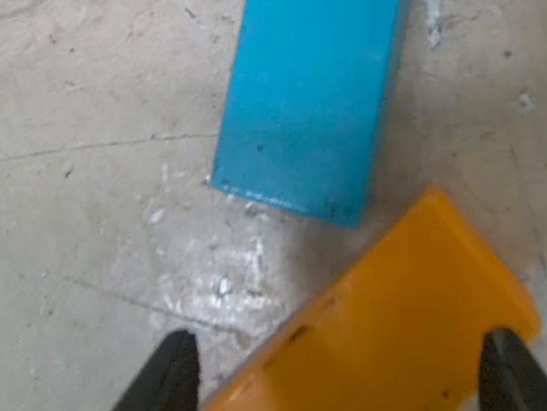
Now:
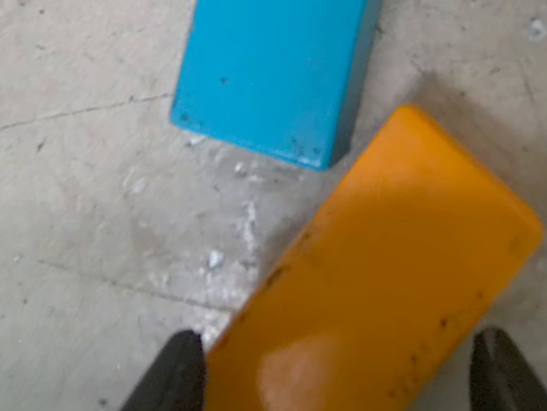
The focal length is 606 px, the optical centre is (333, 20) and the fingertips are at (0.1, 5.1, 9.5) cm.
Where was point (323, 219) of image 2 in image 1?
[346, 288]
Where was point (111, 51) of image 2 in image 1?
[136, 92]
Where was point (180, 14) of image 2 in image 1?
[200, 62]
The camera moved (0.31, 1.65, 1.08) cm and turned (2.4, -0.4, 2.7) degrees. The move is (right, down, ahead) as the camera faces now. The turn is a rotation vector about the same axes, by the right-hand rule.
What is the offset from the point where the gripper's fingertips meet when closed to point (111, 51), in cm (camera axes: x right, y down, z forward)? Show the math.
In image 1: (136, 92)
Lens distortion: small
Without the rotation = (136, 92) rotated by (-2.4, 0.4, -2.7) degrees = (144, 127)
Shift in y = 127 - 51 = 76 px
Pixels from centre = 127 - 20 = 107 px
Depth = (focal length × move down - pixels from centre × move ahead) / shift = (606 × 1.65 - 107 × 1.08) / 76 = (999.9 - 115.56) / 76 = 884.34 / 76 = 11.6 cm
Right of the camera = (x - centre x) × depth / focal length = (111 - 333) × 11.6 / 606 = -4.2 cm
Down from the camera = (y - centre y) × depth / focal length = (51 - 20) × 11.6 / 606 = 0.6 cm
Offset = (right, down, depth) - fingertips = (-4.2, 0.6, 11.6) - (0.1, 5.1, 9.5) = (-4.3, -4.5, 2.1) cm
If I closed now, would that point be between the fingertips? no
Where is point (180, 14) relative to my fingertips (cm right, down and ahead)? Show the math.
In image 1: (200, 62)
Lens distortion: small
Without the rotation = (200, 62) rotated by (-2.4, 0.4, -2.7) degrees = (207, 94)
Shift in y = 94 - 14 = 80 px
Pixels from centre = 94 - 20 = 74 px
Depth = (focal length × move down - pixels from centre × move ahead) / shift = (606 × 1.65 - 74 × 1.08) / 80 = (999.9 - 79.92) / 80 = 919.98 / 80 = 11.5 cm
Right of the camera = (x - centre x) × depth / focal length = (180 - 333) × 11.5 / 606 = -2.9 cm
Down from the camera = (y - centre y) × depth / focal length = (14 - 20) × 11.5 / 606 = -0.1 cm
Offset = (right, down, depth) - fingertips = (-2.9, -0.1, 11.5) - (0.1, 5.1, 9.5) = (-3.0, -5.2, 2.0) cm
If I closed now, would that point be between the fingertips? no
